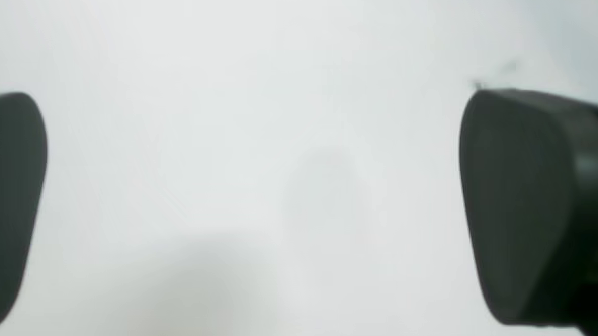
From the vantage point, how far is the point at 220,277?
178 mm

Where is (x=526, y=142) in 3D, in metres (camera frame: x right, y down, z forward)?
(0.032, -0.004, 0.079)

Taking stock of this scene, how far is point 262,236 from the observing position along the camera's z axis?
17.9 centimetres

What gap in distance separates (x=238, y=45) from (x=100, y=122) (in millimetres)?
59

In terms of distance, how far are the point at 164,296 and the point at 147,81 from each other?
0.260 ft

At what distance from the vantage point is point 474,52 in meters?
0.184

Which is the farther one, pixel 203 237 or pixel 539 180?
pixel 203 237

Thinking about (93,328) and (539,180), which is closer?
(539,180)

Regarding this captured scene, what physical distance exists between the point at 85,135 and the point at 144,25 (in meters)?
0.048

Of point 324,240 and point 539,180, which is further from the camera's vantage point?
point 324,240

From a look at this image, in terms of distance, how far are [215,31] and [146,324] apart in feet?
0.350

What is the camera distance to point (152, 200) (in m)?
0.189

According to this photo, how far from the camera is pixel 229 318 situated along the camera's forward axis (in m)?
0.174

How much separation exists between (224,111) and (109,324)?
0.082 m

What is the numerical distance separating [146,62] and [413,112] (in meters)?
0.101

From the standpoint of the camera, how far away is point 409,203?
0.174 meters

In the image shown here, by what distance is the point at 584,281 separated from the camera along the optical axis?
75 millimetres

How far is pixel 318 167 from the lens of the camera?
0.598 feet

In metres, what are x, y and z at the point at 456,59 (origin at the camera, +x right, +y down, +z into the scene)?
(0.052, -0.036, 0.184)

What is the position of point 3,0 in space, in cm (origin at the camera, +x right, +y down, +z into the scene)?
(-12.7, -7.2, 22.7)

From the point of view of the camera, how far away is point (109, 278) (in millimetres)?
184
